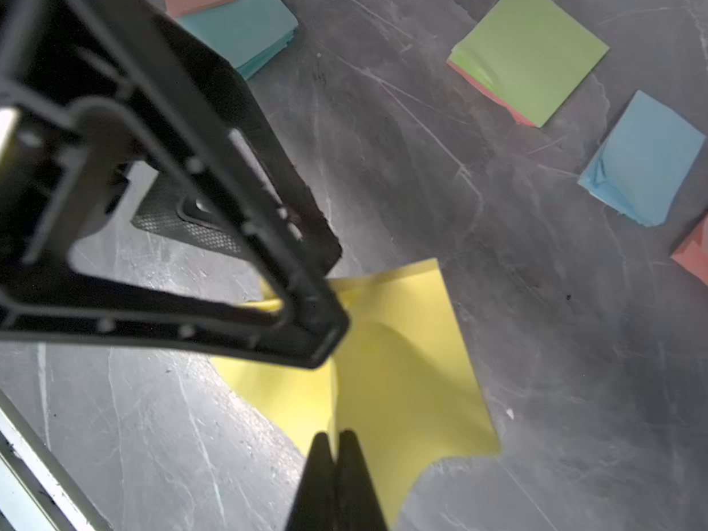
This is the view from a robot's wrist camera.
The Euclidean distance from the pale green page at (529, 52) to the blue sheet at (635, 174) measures 9.8 cm.
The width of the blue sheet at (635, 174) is 5.3 cm.
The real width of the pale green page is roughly 7.3 cm.
